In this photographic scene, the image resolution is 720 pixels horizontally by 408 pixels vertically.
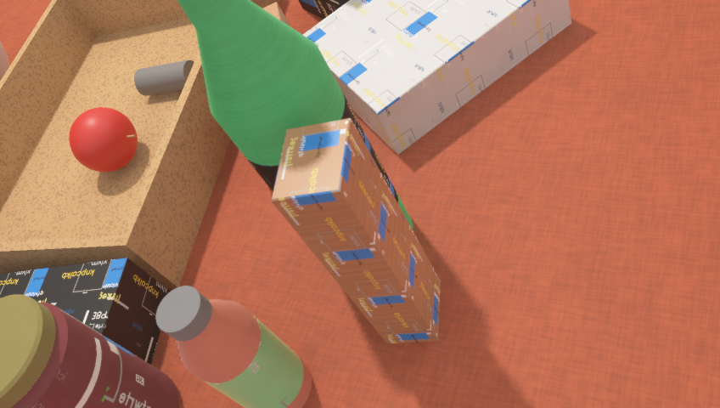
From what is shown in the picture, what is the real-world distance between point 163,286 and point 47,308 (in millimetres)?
153

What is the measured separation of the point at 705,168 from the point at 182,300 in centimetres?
36.8

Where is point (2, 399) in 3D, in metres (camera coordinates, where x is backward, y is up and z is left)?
(-0.371, -0.113, 0.207)

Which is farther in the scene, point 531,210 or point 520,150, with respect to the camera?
point 520,150

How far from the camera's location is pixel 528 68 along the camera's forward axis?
571 mm

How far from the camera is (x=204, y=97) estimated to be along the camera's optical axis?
24.65 inches

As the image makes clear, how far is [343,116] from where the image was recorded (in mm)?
399

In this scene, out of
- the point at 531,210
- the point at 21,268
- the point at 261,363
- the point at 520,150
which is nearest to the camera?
the point at 261,363

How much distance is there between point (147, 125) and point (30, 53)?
20.0 centimetres

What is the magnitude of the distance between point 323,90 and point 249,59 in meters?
0.050

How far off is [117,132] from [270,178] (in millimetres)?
316

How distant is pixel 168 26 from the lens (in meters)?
0.834

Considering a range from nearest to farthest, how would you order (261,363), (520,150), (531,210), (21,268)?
(261,363) → (531,210) → (520,150) → (21,268)

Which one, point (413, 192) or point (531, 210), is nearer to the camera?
point (531, 210)

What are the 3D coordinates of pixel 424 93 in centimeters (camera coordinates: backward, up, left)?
(-53.9, 9.3, -5.4)

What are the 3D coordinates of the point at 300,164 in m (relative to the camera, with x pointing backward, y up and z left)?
(-0.333, 0.021, 0.031)

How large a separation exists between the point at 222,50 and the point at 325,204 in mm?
102

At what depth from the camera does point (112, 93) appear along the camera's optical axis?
791 mm

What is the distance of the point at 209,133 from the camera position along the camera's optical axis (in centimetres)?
63.0

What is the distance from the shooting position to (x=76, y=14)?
2.818ft

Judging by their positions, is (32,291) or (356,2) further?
(356,2)

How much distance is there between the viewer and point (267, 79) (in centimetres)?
35.4

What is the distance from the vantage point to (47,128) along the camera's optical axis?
0.799 metres
